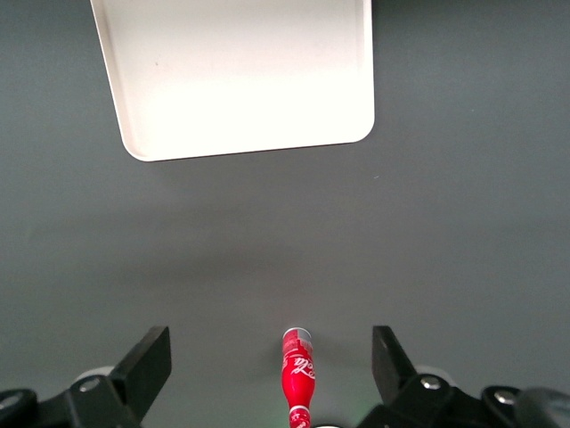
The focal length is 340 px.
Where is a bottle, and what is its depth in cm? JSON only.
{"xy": [297, 372], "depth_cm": 51.9}
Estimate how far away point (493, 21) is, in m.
0.485
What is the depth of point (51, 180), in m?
0.539
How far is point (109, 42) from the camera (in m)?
0.483
